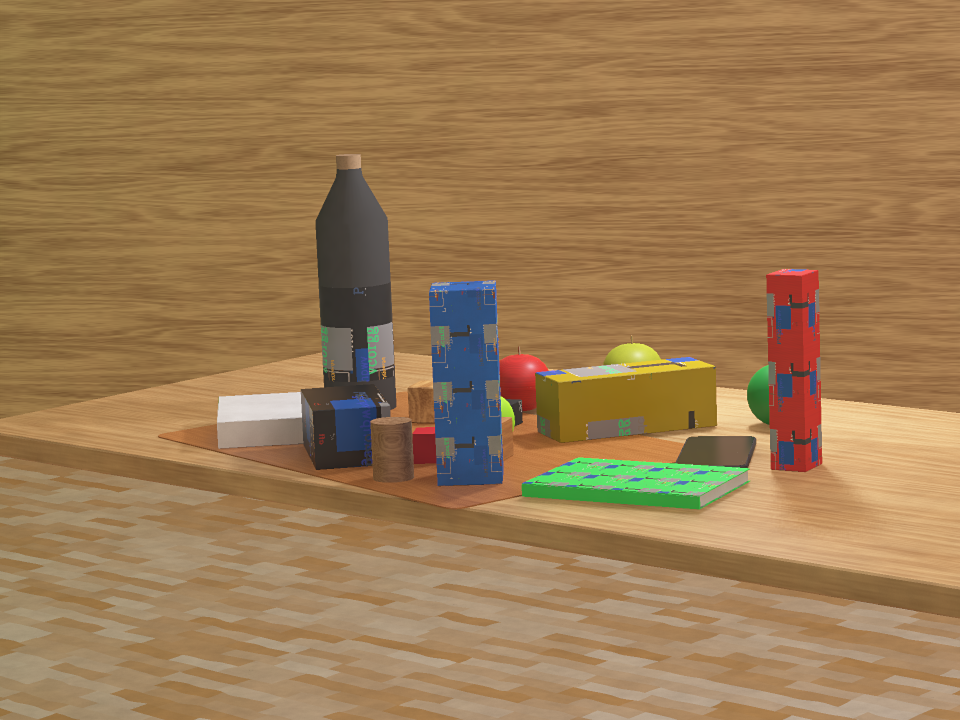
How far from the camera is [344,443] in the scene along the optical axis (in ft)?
9.140

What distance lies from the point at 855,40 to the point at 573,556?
4.765 feet

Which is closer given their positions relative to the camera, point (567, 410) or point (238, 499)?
point (567, 410)

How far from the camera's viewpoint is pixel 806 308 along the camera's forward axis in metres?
2.658

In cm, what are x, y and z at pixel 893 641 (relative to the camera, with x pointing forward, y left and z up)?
(449.6, -72.6, -49.4)

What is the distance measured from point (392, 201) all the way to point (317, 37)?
16.95 inches

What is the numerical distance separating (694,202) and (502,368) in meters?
2.990

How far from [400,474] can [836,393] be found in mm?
3399

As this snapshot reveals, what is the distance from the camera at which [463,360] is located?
2.654 metres

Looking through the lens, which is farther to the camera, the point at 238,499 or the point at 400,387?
the point at 238,499

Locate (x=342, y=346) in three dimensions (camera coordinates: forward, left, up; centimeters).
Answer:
(309.0, 16.6, 1.6)

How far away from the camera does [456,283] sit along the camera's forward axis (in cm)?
269.5

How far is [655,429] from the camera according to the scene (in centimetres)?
291.1

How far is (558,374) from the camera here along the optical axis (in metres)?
2.912

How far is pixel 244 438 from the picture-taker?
292.5 centimetres

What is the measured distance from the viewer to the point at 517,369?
3.044 m

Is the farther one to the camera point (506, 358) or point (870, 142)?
point (870, 142)
